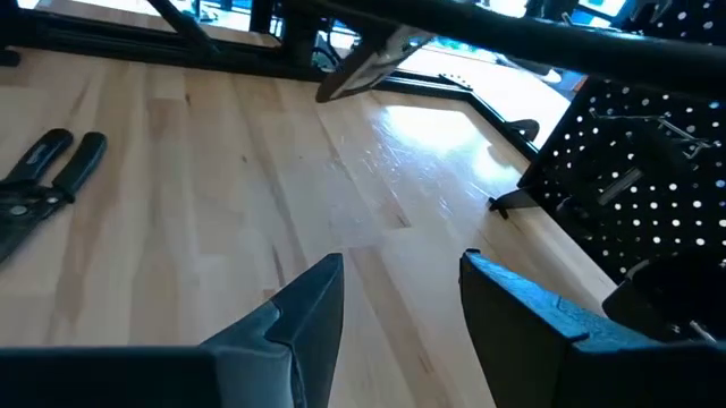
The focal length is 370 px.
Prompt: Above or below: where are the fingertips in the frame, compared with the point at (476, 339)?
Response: Above

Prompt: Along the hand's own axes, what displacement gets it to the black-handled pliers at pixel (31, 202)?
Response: 27.2 centimeters to the left / 4.1 centimeters down / 16.6 centimeters forward

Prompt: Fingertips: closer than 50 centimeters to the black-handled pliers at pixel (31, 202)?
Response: Yes

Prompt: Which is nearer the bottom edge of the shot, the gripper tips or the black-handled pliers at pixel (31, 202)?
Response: The gripper tips

